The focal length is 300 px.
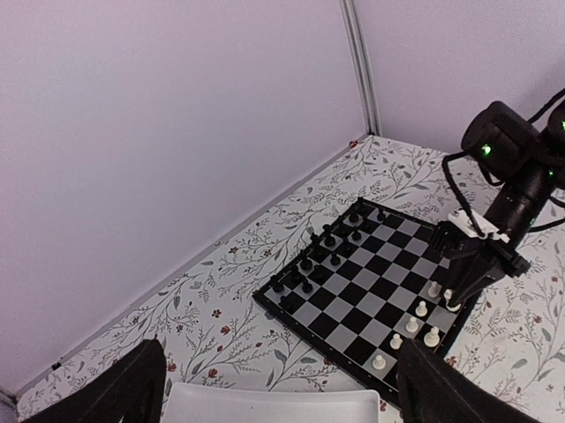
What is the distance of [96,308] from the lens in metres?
0.503

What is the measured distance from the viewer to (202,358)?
0.405 metres

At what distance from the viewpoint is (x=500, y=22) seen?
0.397 meters

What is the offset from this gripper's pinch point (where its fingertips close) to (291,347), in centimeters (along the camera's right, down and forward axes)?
(1.6, 14.2, 29.2)

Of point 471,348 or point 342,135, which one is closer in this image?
point 471,348

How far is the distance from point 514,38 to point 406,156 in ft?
1.222

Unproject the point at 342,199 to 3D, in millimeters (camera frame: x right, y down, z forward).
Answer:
(129, -16, 610)

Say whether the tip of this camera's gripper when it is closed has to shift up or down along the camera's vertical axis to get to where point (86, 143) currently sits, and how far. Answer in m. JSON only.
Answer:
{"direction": "up", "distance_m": 0.157}

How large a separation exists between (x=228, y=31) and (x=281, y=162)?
0.313 m

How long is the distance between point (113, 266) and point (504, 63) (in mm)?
871

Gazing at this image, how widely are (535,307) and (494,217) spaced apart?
175 millimetres

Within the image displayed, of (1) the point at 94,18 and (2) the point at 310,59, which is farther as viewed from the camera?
(2) the point at 310,59

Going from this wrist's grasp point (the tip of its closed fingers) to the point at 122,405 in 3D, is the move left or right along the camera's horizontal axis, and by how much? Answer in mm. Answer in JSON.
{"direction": "left", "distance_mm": 44}

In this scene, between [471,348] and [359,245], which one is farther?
[359,245]

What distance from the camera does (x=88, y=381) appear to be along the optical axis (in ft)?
1.316

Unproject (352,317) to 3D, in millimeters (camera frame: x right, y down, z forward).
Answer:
(97, 148, 378)

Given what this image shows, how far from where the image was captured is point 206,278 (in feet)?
1.763

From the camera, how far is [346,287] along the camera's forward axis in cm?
42.0

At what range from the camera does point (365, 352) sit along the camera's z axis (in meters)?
0.334

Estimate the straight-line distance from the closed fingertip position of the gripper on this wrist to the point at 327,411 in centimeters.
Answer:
28.5

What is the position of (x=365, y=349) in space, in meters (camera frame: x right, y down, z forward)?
(0.106, 0.177, 0.337)

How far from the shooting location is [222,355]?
0.402 metres

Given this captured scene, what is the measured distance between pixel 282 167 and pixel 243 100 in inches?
7.35

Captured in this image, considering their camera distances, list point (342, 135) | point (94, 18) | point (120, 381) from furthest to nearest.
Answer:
point (342, 135)
point (94, 18)
point (120, 381)

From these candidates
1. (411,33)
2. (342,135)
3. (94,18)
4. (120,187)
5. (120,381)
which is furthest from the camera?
(342,135)

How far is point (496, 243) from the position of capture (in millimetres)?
260

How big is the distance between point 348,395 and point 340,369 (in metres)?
0.049
